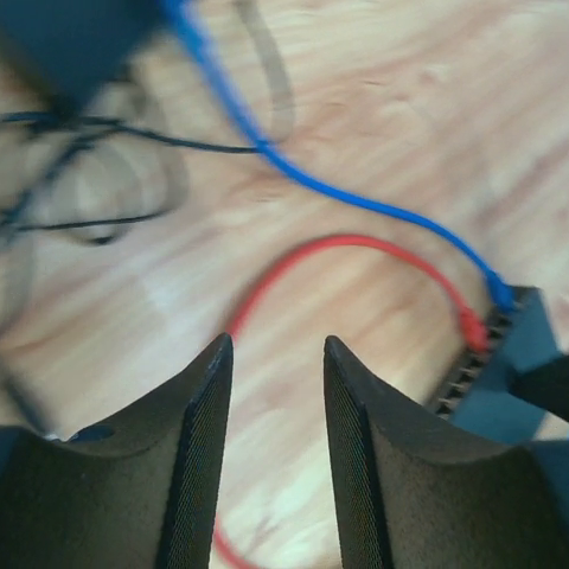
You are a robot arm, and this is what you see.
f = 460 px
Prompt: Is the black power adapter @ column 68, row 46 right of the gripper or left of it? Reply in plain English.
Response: Confirmed: left.

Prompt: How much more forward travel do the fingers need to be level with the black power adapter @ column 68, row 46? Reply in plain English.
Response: About 7.4 cm along the axis.

